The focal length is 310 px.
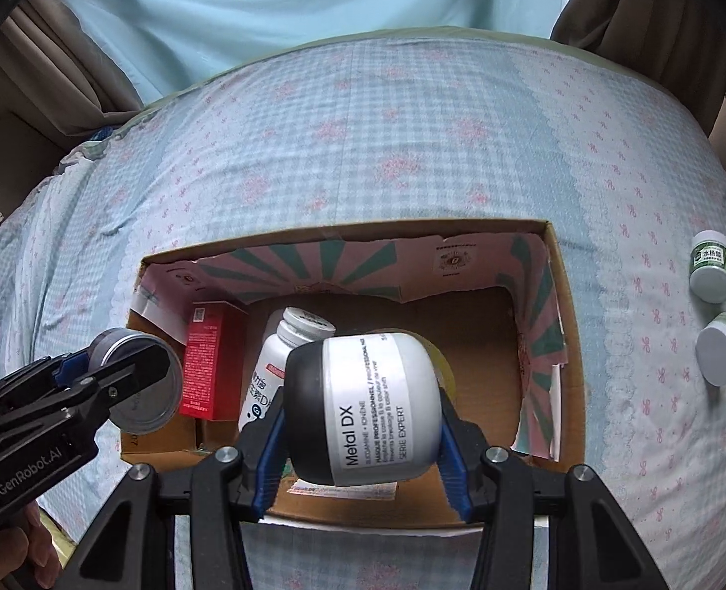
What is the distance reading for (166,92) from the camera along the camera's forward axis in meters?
0.73

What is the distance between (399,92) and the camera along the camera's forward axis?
350mm

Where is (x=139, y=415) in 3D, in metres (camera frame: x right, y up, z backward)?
(-0.121, -0.063, -0.123)

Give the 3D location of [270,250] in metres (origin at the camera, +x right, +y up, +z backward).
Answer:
(-0.063, 0.031, -0.201)

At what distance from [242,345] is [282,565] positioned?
0.22 meters

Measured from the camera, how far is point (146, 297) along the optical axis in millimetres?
216

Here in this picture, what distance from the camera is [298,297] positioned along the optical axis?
27.2 centimetres

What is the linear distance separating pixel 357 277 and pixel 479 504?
7.28 inches

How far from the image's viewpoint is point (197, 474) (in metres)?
0.06

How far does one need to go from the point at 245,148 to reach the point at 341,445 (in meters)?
0.41

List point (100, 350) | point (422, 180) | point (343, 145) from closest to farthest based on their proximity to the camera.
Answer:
1. point (100, 350)
2. point (422, 180)
3. point (343, 145)

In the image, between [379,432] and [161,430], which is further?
[161,430]

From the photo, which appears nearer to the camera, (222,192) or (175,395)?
(175,395)

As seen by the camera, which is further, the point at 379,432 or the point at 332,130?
the point at 332,130

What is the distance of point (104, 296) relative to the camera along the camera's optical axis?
35.0 cm

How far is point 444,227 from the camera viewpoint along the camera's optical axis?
17.1 centimetres

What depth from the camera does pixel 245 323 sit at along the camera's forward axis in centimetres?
27.4

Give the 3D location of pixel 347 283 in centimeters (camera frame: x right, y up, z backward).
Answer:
(-1.2, 0.9, -24.0)

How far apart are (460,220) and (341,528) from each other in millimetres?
181

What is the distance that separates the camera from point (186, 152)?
0.41 meters

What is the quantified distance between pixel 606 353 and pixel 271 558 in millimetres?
365

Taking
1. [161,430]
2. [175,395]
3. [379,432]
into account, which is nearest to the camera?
[379,432]

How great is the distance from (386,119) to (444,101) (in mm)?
83
